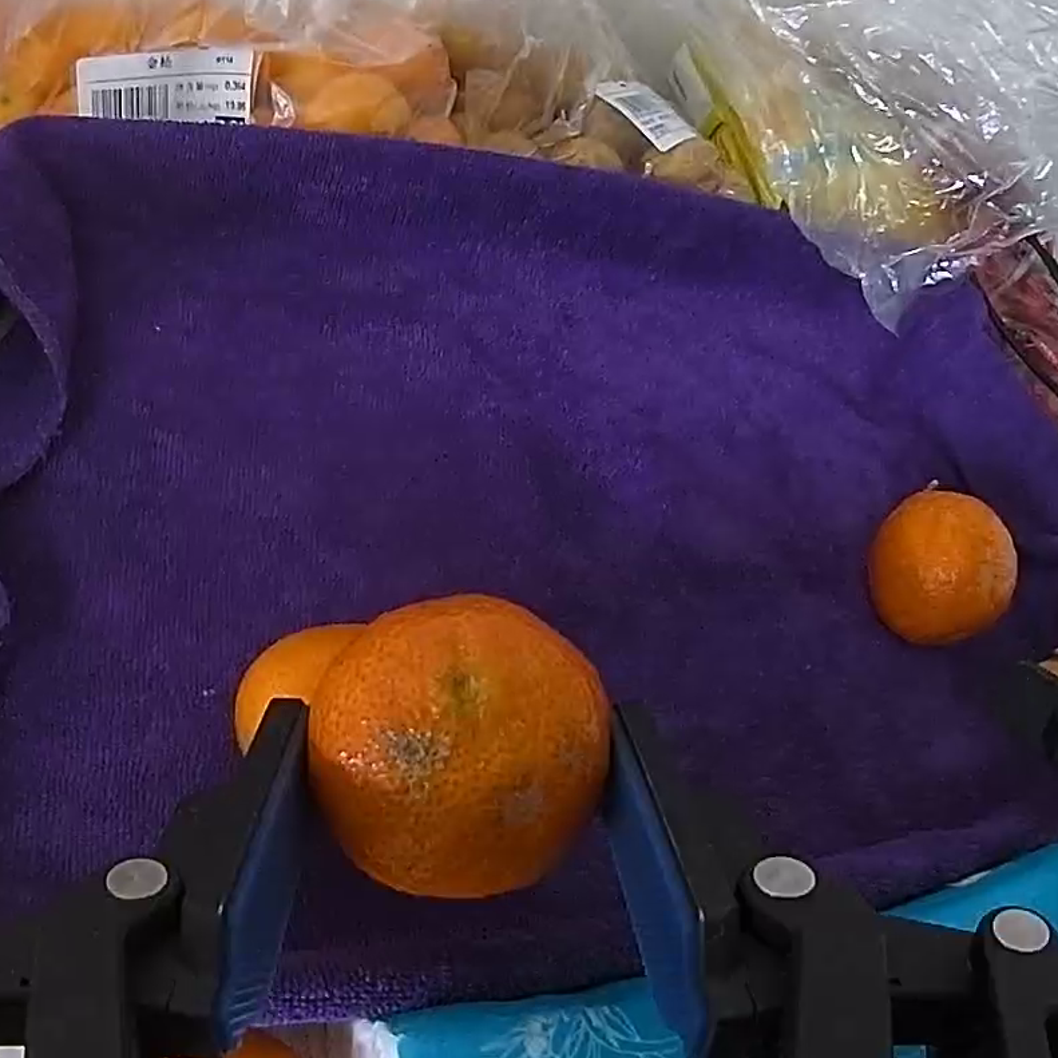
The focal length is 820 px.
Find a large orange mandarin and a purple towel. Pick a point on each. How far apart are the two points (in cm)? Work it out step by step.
Large orange mandarin: at (459, 728), depth: about 9.7 cm
Purple towel: at (296, 377), depth: about 20.2 cm
Gap across the image: about 7.2 cm
Depth gap = 20.2 - 9.7 = 10.5 cm
Total distance = sqrt(gap across the image^2 + depth gap^2) = sqrt(7.2^2 + 10.5^2) = 12.7 cm
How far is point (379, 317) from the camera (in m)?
0.220
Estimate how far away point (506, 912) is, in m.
0.144
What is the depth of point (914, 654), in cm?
20.3
